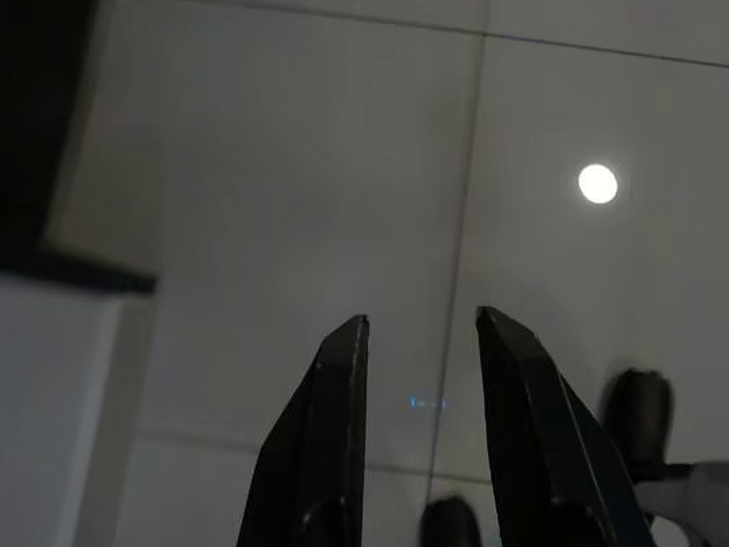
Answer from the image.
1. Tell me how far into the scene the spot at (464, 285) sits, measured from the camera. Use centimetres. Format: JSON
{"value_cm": 64.2}
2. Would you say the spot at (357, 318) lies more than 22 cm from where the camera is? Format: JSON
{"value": false}
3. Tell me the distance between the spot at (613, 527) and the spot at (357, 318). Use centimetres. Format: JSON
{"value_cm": 5.5}
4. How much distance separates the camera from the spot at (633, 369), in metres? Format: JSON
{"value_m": 0.635}
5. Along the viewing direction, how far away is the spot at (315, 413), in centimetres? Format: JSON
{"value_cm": 8.0}
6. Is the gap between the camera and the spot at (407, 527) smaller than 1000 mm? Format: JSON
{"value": true}
